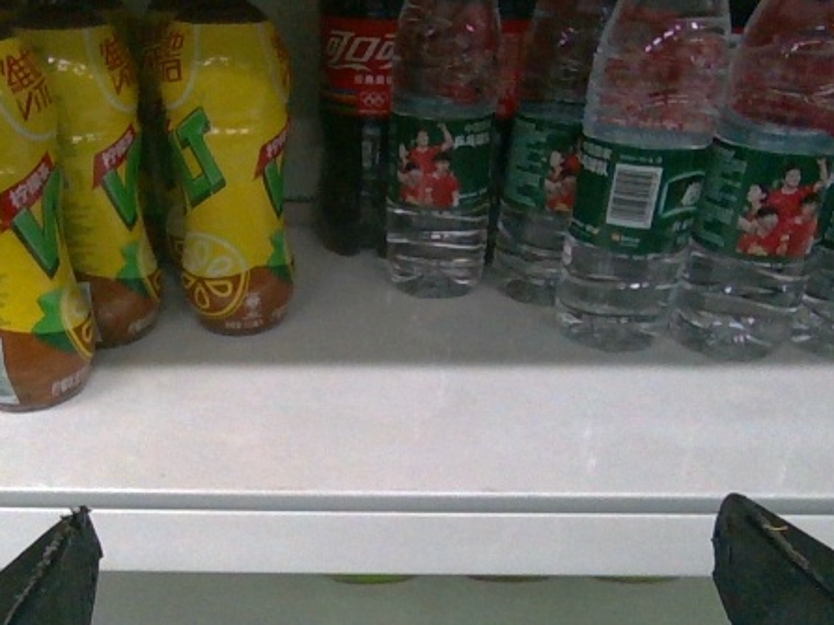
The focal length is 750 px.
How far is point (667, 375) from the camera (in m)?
0.41
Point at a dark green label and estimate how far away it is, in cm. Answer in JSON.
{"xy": [639, 194], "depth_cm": 37.5}
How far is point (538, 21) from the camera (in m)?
0.41
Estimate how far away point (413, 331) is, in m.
0.45
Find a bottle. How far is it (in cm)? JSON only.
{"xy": [650, 114], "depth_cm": 36.0}
